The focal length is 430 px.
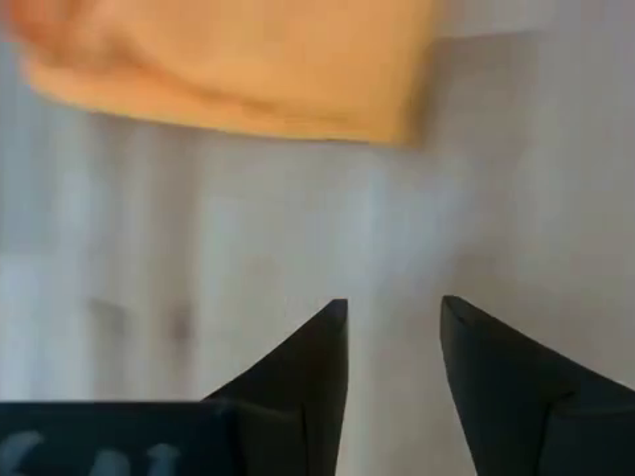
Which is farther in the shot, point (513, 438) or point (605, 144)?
point (605, 144)

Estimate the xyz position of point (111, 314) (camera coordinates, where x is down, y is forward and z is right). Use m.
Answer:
(0.041, 0.240, -0.111)

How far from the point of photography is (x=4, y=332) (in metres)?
0.30

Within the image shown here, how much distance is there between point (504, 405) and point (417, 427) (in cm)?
9.5

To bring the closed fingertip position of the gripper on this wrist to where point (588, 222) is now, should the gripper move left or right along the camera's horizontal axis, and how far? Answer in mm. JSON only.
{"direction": "right", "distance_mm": 63}

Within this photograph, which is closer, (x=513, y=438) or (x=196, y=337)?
(x=513, y=438)

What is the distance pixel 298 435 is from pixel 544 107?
0.406 ft

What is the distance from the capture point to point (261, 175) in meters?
0.19

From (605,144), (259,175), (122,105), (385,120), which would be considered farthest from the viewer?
(122,105)

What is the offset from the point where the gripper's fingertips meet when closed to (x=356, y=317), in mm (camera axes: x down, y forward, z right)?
(10, 56, -4)

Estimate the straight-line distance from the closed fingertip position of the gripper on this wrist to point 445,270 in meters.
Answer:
0.05

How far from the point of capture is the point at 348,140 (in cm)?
16.4

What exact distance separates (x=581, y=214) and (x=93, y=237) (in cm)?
23.8

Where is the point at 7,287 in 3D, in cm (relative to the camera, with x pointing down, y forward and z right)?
(3.3, 29.5, -20.2)

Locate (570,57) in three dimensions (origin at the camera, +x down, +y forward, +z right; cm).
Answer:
(-5.5, 12.5, 7.8)

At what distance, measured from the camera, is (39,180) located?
273 millimetres

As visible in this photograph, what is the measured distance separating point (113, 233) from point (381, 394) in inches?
6.56

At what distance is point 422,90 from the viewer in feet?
0.49

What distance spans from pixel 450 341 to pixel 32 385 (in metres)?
0.29

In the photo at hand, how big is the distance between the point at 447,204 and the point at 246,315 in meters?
0.10

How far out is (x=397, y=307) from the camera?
15.6cm

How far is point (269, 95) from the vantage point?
18.0 centimetres

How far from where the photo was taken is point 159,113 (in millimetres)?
210

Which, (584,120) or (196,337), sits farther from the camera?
(196,337)

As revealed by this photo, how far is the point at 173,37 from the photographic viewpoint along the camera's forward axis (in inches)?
7.99

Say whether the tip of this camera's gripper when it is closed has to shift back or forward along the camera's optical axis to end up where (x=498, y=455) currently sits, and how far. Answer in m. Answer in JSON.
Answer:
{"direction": "back", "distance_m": 0.037}

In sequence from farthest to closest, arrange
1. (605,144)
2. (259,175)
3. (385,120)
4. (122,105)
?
1. (122,105)
2. (259,175)
3. (385,120)
4. (605,144)
